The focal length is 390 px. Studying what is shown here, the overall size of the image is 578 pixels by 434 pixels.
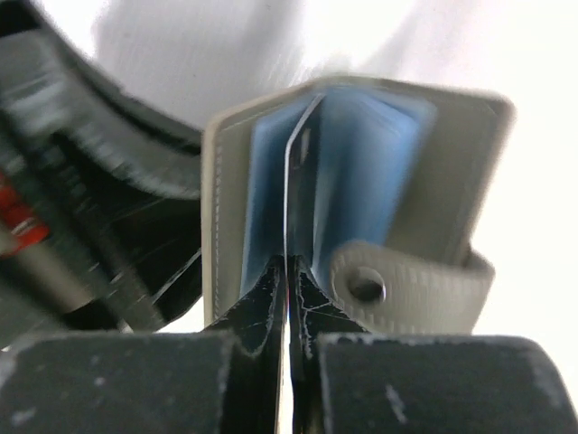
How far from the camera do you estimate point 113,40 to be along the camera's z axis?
0.152 meters

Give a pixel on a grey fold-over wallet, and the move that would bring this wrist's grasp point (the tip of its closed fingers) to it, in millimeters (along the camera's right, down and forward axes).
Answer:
(452, 154), offset (44, -34, -46)

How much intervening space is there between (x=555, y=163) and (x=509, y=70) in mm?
50

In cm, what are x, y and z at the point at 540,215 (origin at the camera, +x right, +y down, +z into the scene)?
(12.1, -0.1, 18.6)

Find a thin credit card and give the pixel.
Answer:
(286, 181)

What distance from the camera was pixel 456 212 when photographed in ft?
0.343

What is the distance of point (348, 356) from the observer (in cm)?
3.3

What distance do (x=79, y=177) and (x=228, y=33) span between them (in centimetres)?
10.8

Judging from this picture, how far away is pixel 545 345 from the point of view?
216 millimetres

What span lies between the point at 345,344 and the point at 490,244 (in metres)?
0.183

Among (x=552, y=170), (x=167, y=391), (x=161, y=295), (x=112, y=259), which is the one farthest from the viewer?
(x=552, y=170)

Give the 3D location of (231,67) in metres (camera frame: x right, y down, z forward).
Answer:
(-0.023, -0.060, 0.157)

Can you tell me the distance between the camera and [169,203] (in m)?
0.109

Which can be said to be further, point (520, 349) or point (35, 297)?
point (35, 297)

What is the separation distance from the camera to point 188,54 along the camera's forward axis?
0.155 metres

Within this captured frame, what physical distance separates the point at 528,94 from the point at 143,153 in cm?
16.1

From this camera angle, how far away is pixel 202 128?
0.544 ft

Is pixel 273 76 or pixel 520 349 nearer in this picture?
pixel 520 349

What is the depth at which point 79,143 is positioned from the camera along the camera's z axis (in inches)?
2.49
